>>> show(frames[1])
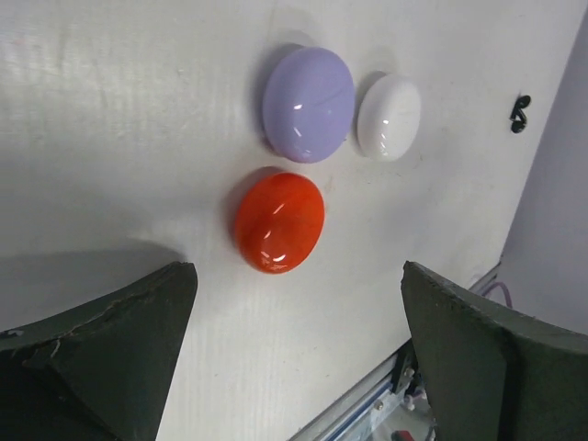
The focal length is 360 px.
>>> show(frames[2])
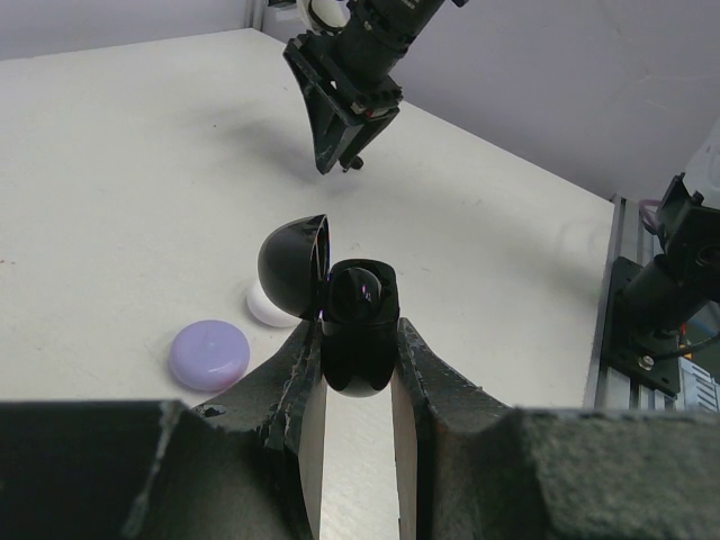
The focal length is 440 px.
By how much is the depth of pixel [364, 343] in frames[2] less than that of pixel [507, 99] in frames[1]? 28.1 centimeters
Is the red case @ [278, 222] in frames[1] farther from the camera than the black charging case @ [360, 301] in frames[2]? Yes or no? yes
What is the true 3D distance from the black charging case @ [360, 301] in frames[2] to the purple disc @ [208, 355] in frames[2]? 19.6 centimeters
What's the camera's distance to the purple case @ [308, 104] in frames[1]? 14.6 centimeters
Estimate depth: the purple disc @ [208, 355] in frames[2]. 27.4 centimeters
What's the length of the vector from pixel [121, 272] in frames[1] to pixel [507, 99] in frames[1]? 42.4 centimeters
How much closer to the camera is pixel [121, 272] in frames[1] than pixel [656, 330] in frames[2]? 29.8 centimeters
